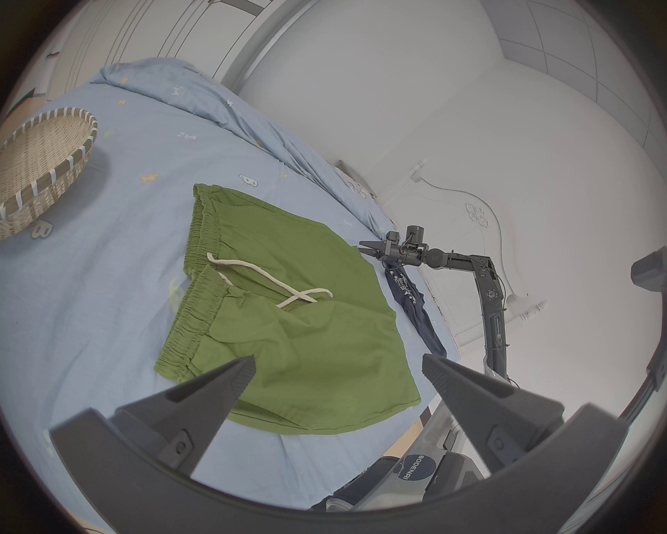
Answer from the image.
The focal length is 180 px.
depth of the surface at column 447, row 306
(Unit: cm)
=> It's roughly 103.4 centimeters from the lens.
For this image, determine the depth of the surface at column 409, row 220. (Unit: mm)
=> Maybe 1372 millimeters.
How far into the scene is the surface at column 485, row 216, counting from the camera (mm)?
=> Depth: 941 millimeters.
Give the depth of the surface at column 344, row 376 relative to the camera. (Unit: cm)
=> Estimated at 25.7 centimeters.
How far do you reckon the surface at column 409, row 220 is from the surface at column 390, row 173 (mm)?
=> That's roughly 644 millimeters.
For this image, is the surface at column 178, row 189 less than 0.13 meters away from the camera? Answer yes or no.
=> no
